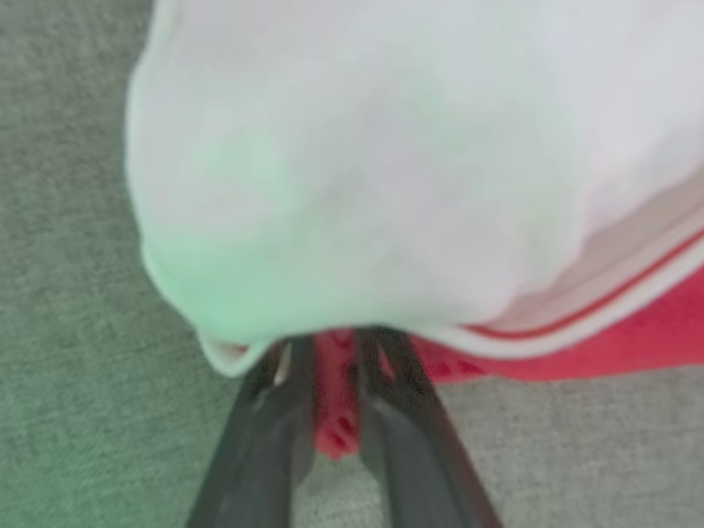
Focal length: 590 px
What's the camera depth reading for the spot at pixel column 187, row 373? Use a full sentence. From where the picture was taken, the spot at pixel column 187, row 373 is about 10.8 cm away.
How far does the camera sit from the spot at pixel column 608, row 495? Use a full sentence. The spot at pixel column 608, row 495 has a depth from the camera of 13.3 cm.
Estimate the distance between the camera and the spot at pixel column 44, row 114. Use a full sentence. Looking through the camera, the spot at pixel column 44, row 114 is about 9.7 cm away.
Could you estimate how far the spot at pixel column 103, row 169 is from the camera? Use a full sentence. From the viewpoint of this photo, the spot at pixel column 103, row 169 is 9.9 cm away.
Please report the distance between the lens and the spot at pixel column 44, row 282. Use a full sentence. In this image, the depth of the spot at pixel column 44, row 282 is roughly 10.2 cm.
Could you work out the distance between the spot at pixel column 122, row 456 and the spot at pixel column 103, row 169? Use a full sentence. The 3D distance between the spot at pixel column 122, row 456 and the spot at pixel column 103, row 169 comes to 5.4 cm.
